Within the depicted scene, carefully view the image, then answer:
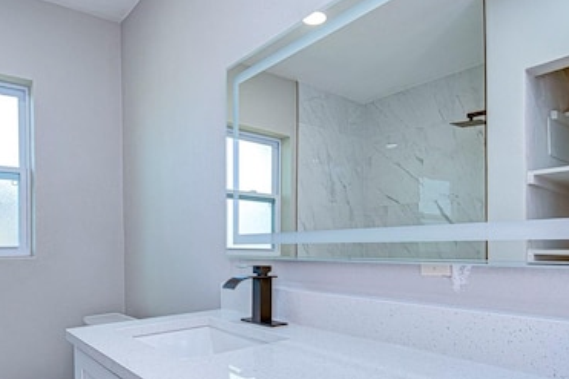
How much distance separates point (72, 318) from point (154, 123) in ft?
3.84

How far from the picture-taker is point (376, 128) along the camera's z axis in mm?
1170

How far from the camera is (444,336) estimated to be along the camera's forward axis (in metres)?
0.91

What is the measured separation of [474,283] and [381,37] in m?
0.66

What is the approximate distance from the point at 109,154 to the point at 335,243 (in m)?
1.78

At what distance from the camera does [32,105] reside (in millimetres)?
2263

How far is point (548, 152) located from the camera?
847 millimetres

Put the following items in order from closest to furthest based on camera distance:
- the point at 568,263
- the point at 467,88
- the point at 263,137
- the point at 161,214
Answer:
the point at 568,263 → the point at 467,88 → the point at 263,137 → the point at 161,214

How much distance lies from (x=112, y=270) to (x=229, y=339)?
145 centimetres

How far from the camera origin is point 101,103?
2531 mm

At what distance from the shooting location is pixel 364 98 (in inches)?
47.9

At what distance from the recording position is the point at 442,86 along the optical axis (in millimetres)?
1044

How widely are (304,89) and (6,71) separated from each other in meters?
1.72

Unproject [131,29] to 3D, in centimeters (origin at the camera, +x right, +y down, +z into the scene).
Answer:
(-89, -91, 253)

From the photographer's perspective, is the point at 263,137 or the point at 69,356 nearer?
the point at 263,137

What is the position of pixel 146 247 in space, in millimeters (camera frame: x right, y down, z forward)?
(-747, 319, 2234)

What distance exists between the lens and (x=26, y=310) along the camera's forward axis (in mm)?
2099

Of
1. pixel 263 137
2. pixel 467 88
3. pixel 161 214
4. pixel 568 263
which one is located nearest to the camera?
pixel 568 263

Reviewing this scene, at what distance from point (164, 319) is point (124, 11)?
76.1 inches

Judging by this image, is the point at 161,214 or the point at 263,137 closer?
the point at 263,137

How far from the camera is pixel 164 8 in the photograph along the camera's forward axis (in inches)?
86.3

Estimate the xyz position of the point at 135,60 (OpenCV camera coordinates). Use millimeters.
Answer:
(-846, -712, 2454)

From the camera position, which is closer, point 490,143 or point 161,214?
point 490,143
